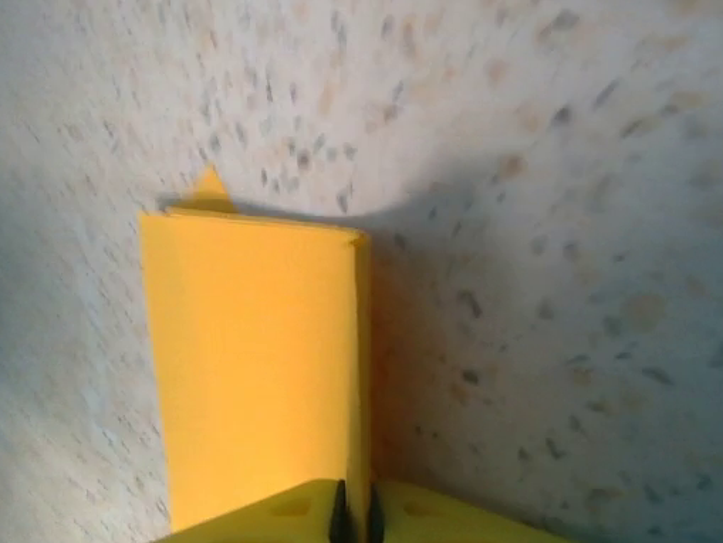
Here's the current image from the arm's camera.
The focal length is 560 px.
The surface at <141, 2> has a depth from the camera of fourteen centimetres.
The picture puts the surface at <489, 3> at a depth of seven centimetres.
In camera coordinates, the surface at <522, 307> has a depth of seven centimetres.
